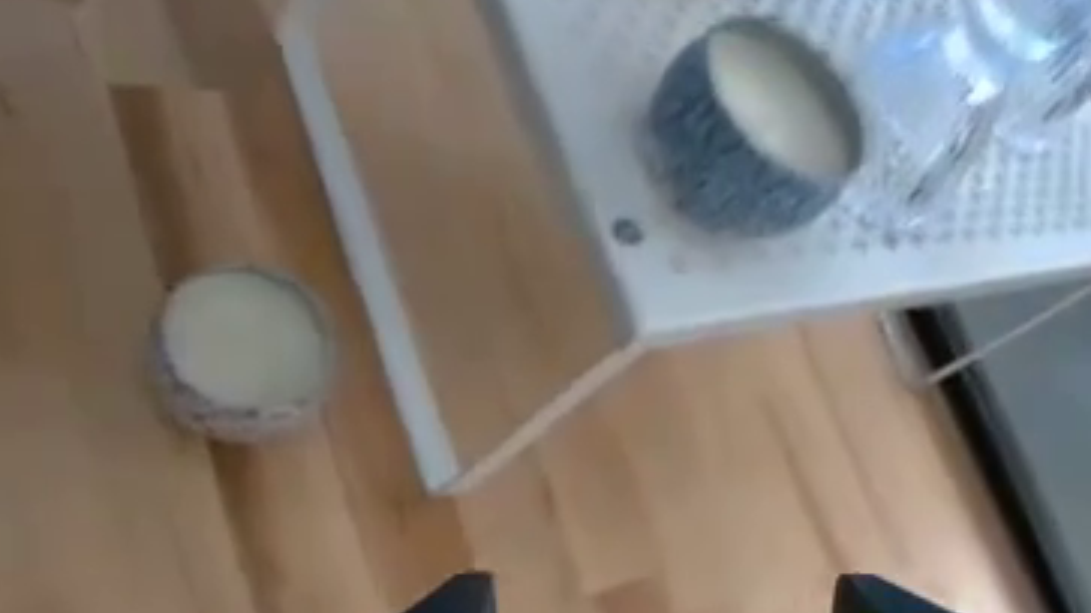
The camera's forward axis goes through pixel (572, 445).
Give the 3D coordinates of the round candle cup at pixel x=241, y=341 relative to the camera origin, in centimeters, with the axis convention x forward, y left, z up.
[34.0, 12.2, 3.6]

